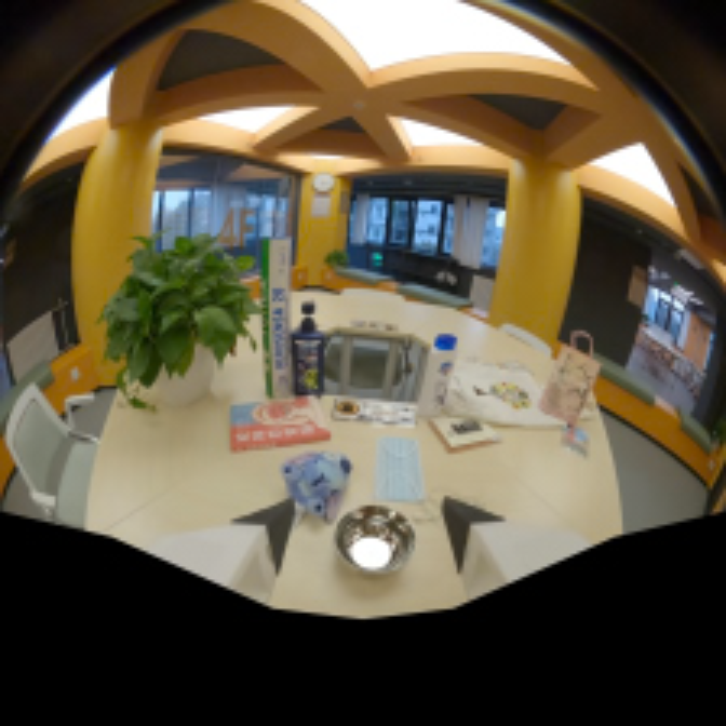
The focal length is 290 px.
less depth (the shiny round metal bowl near [374, 539] vs the dark bottle near [309, 351]): The shiny round metal bowl.
camera-to-flat red-and-white printed booklet near [277, 422] distance: 0.589 m.
which nearer the grey boxy container near [371, 364] vs the light blue rectangular face mask near [400, 471]: The light blue rectangular face mask.
depth to the crumpled blue-and-white packet near [316, 481]: 0.402 m.
the tall upright blue-and-white carton near [280, 341] observed depth: 0.628 m.
closer to viewer the pale round worktop near [196, 487] vs the blue cap near [445, 341]: The pale round worktop.
